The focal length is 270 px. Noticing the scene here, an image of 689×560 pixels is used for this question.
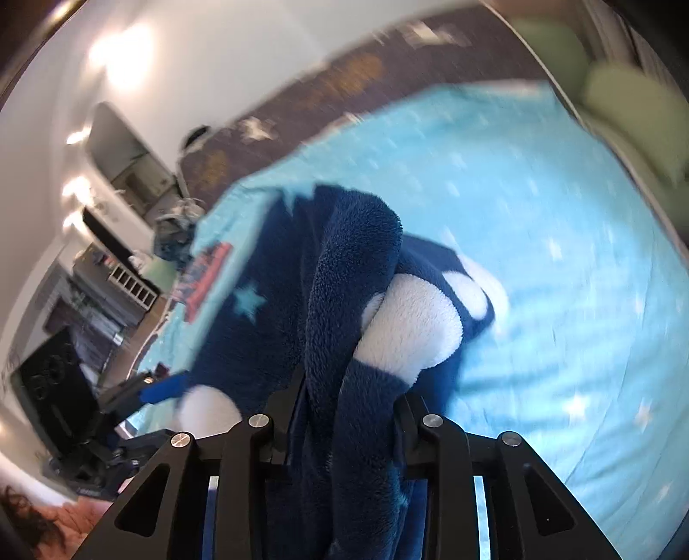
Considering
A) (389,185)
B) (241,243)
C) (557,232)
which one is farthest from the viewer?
(241,243)

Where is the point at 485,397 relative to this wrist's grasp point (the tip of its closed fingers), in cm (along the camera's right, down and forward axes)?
(10.4, 3.5, 4.1)

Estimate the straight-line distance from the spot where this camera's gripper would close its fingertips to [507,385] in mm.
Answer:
131

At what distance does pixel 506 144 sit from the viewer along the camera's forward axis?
1.273 feet

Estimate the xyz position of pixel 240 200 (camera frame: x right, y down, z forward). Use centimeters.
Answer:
(-46.2, -44.1, 104.4)

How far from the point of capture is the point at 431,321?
0.320ft

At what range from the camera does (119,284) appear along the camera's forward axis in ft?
9.179

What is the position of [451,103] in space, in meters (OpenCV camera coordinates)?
(0.311, -0.579, 0.570)

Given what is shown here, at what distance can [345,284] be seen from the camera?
0.099 metres

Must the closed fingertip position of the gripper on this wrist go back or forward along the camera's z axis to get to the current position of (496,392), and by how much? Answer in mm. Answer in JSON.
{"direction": "forward", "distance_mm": 39}

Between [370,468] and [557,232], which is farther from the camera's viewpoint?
[557,232]

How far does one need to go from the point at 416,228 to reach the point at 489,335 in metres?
0.178

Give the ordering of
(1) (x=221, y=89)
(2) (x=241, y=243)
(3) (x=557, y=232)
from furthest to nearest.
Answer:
(1) (x=221, y=89), (2) (x=241, y=243), (3) (x=557, y=232)

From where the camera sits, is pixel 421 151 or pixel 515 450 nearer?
pixel 515 450

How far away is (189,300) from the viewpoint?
0.630 metres

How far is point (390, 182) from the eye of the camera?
44.1 cm

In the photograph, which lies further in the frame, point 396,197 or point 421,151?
point 421,151

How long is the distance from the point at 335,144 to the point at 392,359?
33.61 inches

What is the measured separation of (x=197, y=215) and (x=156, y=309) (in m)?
2.757

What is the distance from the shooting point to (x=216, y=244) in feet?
2.543

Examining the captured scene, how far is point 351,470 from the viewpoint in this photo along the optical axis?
80mm

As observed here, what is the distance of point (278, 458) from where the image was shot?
64 mm

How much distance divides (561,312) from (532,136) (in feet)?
1.519

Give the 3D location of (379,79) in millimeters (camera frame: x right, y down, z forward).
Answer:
(123, -802, 706)

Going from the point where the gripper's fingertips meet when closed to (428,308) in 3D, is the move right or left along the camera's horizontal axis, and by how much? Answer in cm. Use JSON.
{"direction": "right", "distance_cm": 3.1}

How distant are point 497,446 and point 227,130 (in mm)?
1557

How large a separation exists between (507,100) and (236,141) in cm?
120.8
